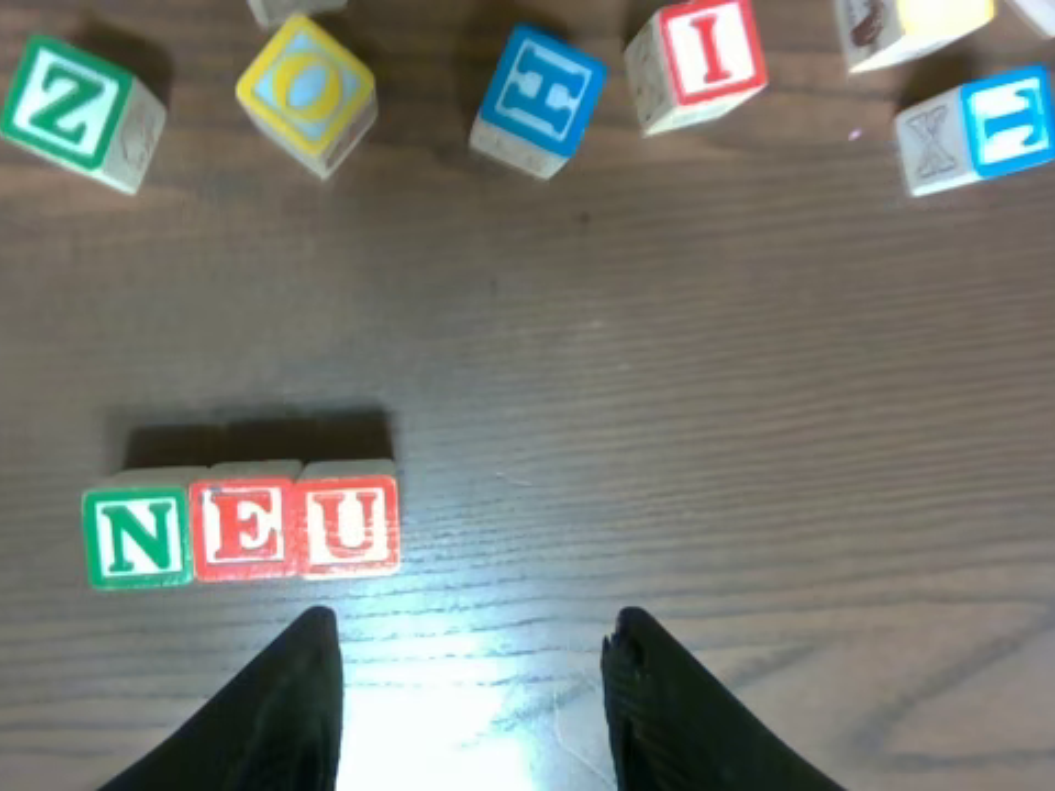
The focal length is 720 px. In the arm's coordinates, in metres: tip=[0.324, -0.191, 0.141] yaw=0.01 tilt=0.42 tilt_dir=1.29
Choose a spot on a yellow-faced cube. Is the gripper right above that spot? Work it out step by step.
Yellow-faced cube: at (308, 99)
Spot straight below the gripper: (407, 469)
Gap right in the image ≈ -0.030 m
Gap up in the image ≈ 0.111 m
Image right, in the arm's axes = (cos(yaw), sin(yaw)) = (cos(0.01), sin(0.01)) = (1.000, 0.010)
Image up, in the arm's axes = (-sin(yaw), cos(yaw)) = (-0.010, 1.000)
Move = gap right × image right + gap up × image up = -0.030 × (1.000, 0.010) + 0.111 × (-0.010, 1.000) = (-0.031, 0.111) m
Goal = tip + move = (0.324, -0.191) + (-0.031, 0.111) = (0.293, -0.080) m
Length of the move = √((-0.031)² + 0.111²) = 0.115 m
Lined up (within 0.02 m)? 0.115 ≥ 0.02, so no
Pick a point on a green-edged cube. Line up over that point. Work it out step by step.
Green-edged cube: at (137, 504)
Spot straight below the gripper: (407, 469)
Gap right in the image ≈ -0.080 m
Gap up in the image ≈ -0.005 m
Image right, in the arm's axes = (cos(yaw), sin(yaw)) = (cos(0.01), sin(0.01)) = (1.000, 0.010)
Image up, in the arm's axes = (-sin(yaw), cos(yaw)) = (-0.010, 1.000)
Move = gap right × image right + gap up × image up = -0.080 × (1.000, 0.010) + (-0.005) × (-0.010, 1.000) = (-0.080, -0.006) m
Goal = tip + move = (0.324, -0.191) + (-0.080, -0.006) = (0.244, -0.197) m
Length of the move = √((-0.080)² + (-0.006)²) = 0.080 m
Lined up already (within 0.02 m)? 0.080 ≥ 0.02, so no
